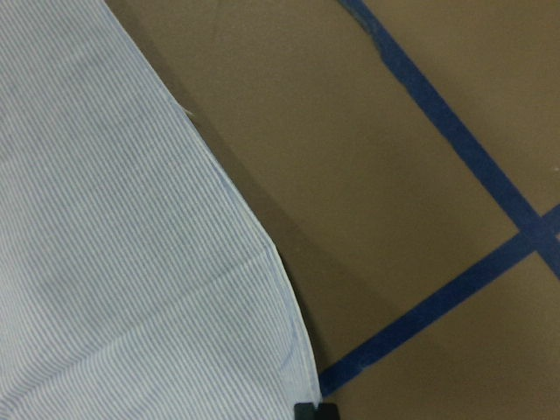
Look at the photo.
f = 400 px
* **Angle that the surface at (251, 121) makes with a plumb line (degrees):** 90 degrees
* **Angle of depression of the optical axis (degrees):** 81 degrees
